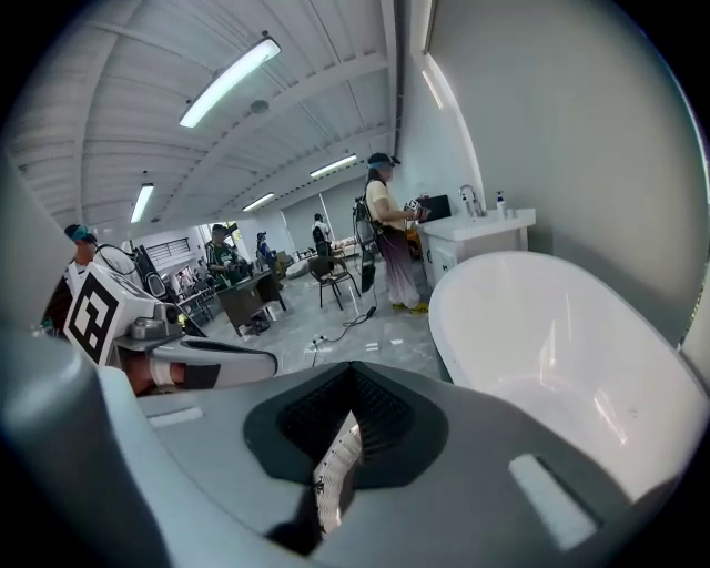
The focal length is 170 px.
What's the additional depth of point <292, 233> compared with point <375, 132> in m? ~1.69m
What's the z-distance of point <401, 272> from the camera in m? ~1.43m
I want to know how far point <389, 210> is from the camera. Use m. ~1.25m
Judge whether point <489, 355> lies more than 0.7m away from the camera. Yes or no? no
